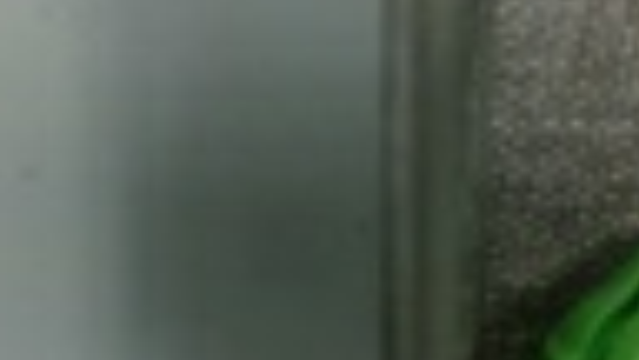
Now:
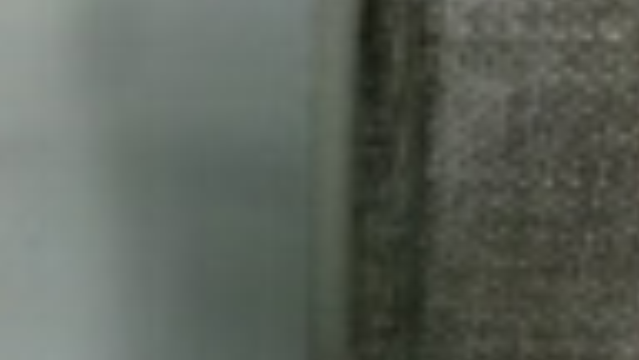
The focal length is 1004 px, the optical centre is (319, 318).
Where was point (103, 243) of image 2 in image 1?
[122, 13]
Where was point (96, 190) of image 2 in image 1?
out of view
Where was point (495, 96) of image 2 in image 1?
out of view
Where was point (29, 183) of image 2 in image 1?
out of view
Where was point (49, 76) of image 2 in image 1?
out of view
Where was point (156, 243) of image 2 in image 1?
[180, 13]
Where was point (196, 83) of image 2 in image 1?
out of view
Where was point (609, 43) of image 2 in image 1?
out of view
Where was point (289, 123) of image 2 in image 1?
out of view
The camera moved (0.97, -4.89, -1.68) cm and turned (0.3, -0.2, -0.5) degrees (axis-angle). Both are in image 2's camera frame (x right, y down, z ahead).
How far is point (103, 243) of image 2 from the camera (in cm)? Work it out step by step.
Same point in image 1: (122, 13)
Lens distortion: small
With the camera's turn undone = (122, 13) rotated by (-0.3, 0.2, 0.5) degrees = (129, 17)
Shift in y = 17 - 243 = -226 px
Pixels from centre = 17 - 318 = -301 px
Depth = (focal length × move down - pixels from centre × move ahead) / shift = (1004 × (-4.89) - (-301) × (-1.68)) / (-226) = (-4909.56 - 505.68) / (-226) = -5415.24 / (-226) = 24.0 cm
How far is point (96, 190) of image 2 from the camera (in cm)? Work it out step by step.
Same point in image 1: out of view, so can't triangulate
Depth ≈ 23.9 cm
